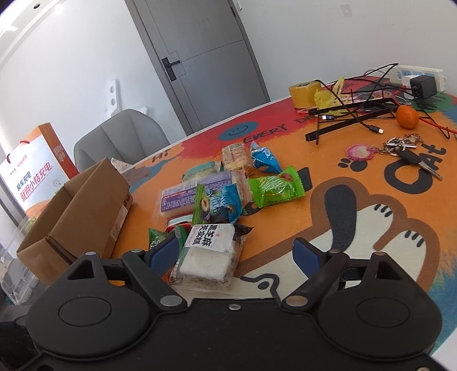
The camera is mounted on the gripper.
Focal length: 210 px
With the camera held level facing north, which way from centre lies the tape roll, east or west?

East

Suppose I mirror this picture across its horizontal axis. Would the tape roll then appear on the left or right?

Right

